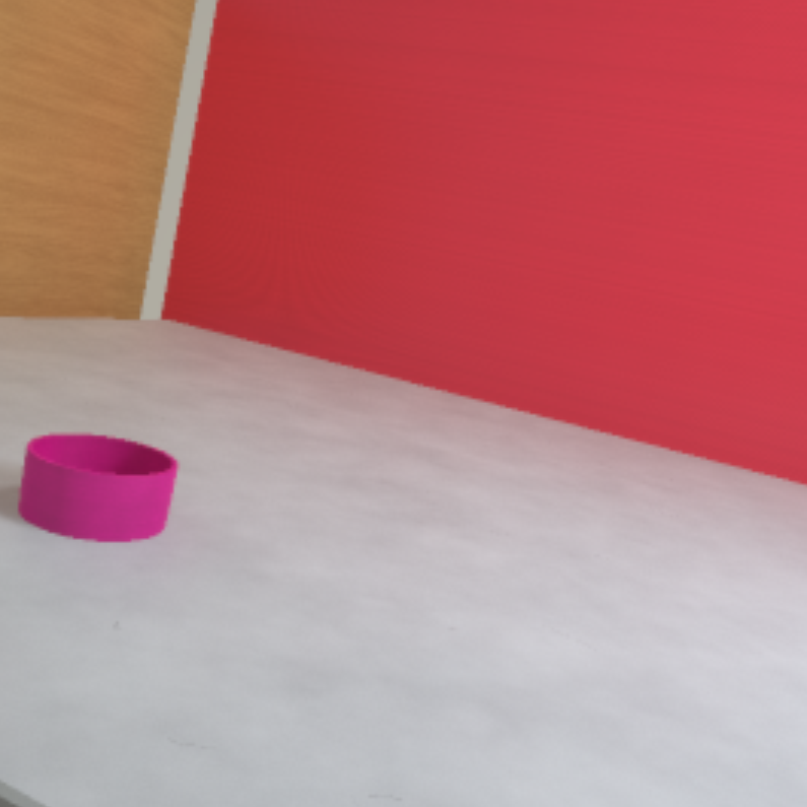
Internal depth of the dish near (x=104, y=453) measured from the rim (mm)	24
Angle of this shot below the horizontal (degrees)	9
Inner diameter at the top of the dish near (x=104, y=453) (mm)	61
